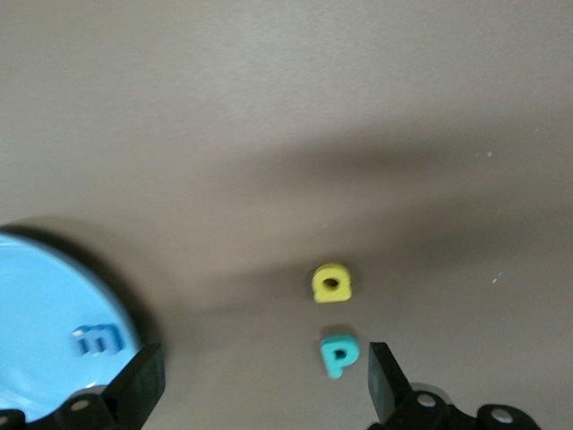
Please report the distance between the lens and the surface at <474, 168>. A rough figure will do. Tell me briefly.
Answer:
It's 0.20 meters away.
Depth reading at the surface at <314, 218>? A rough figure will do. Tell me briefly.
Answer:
Roughly 0.22 meters from the viewpoint.
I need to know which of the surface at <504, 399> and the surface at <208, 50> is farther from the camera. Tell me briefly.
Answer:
I'd go with the surface at <504, 399>.
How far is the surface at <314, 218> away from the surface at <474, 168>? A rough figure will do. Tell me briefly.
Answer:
approx 0.10 meters
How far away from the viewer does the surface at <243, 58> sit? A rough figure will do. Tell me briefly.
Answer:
Roughly 0.20 meters from the viewpoint.
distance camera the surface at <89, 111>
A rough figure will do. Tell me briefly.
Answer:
0.22 meters, roughly.
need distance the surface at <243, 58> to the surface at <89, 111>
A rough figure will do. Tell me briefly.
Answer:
About 0.10 meters.
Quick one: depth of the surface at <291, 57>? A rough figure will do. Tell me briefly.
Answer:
0.19 meters, roughly.
